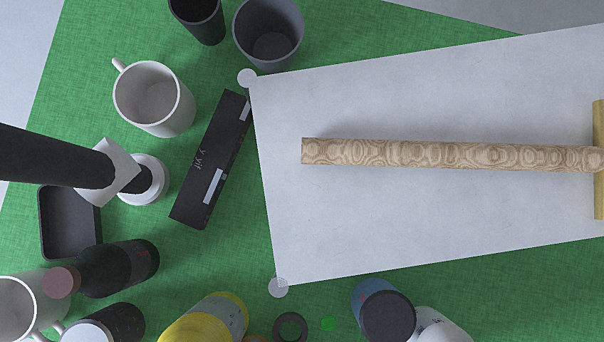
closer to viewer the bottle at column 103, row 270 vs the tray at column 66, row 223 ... the bottle
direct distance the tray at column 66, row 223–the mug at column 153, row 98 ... 21.3cm
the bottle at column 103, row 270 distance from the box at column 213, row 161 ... 20.6cm
